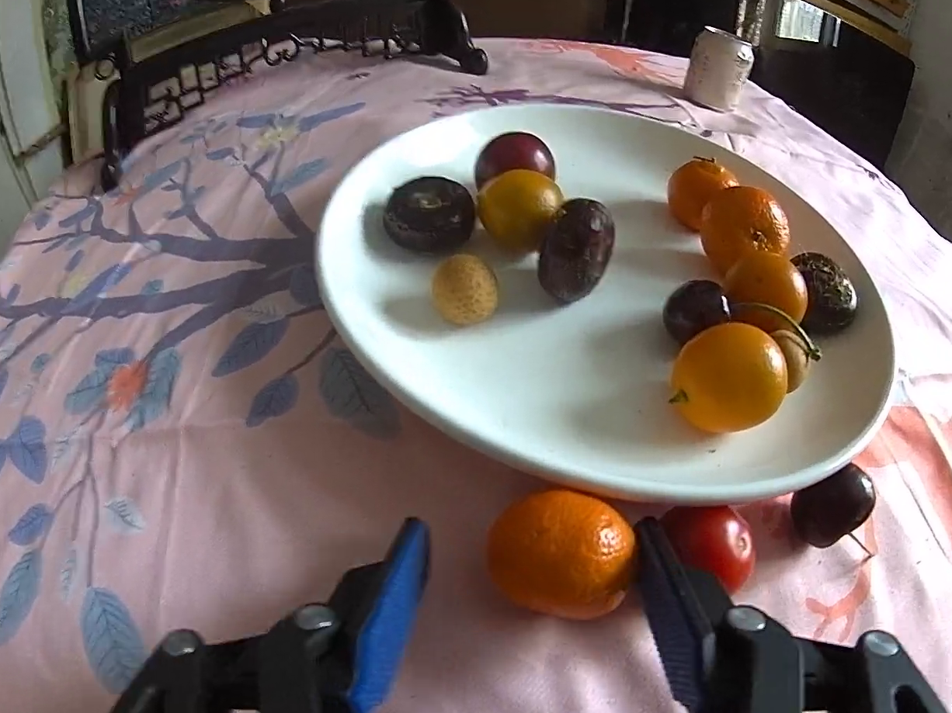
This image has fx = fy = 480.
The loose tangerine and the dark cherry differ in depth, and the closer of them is the loose tangerine.
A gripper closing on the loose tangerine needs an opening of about 36 millimetres.
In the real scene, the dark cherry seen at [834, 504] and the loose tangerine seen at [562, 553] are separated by 92 millimetres, point to point.
